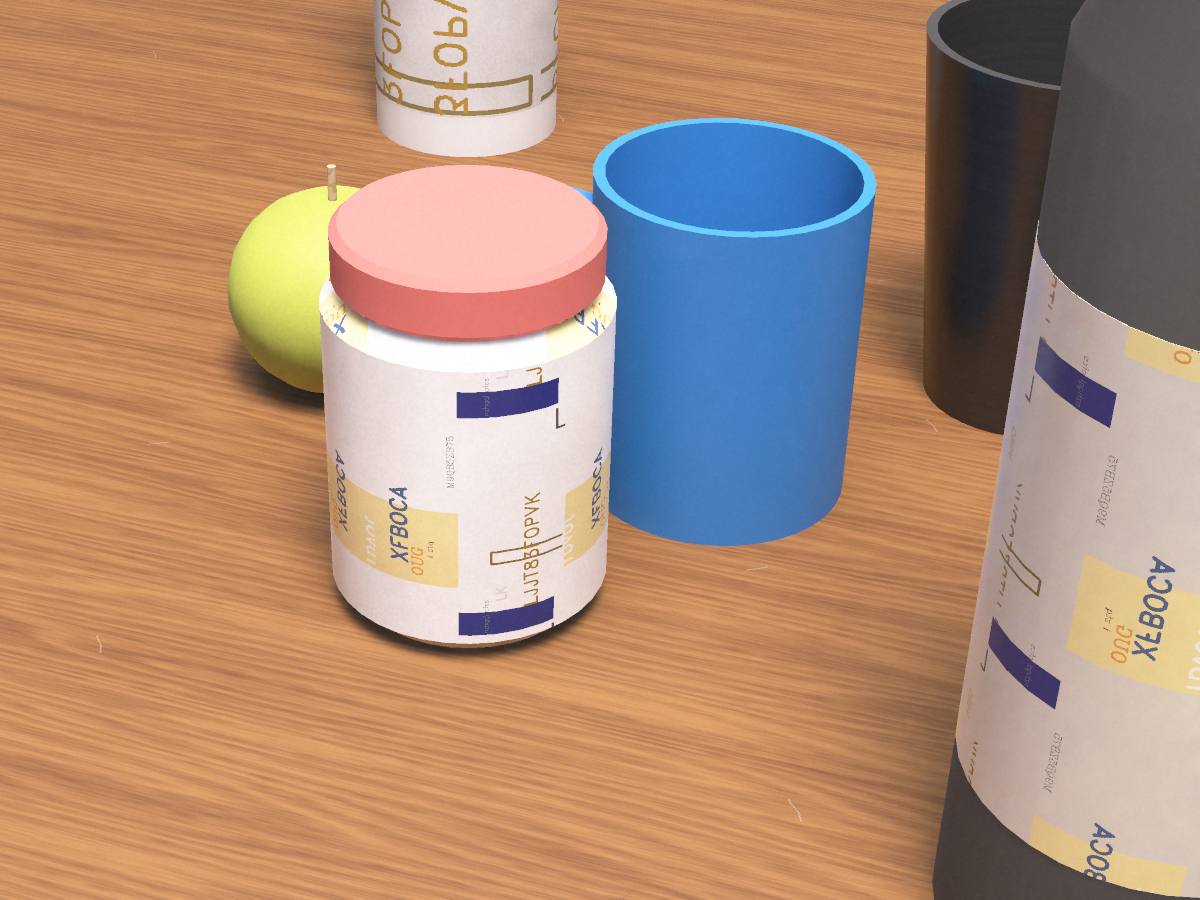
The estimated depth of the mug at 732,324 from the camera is 19.2 in.
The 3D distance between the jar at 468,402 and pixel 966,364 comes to 7.2 in.
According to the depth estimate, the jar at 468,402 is 17.3 in from the camera.
